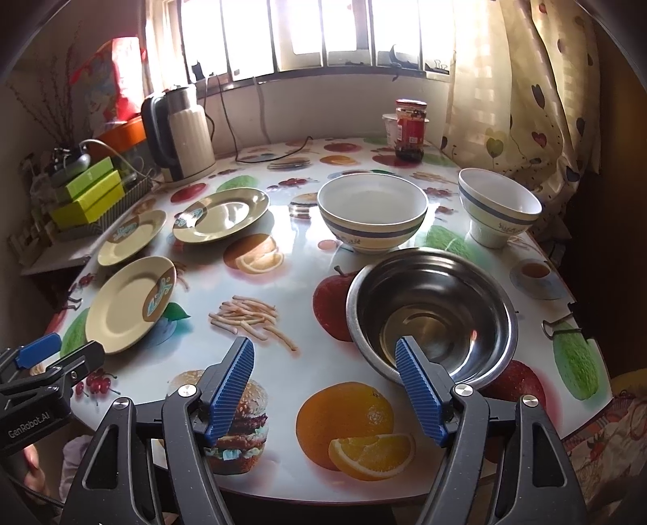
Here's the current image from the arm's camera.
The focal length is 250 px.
point <162, 307> depth value: 0.211 metres
point <293, 168>-point <256, 215> closer to camera: Point <256, 215>
point <432, 404> distance to camera: 0.069 metres
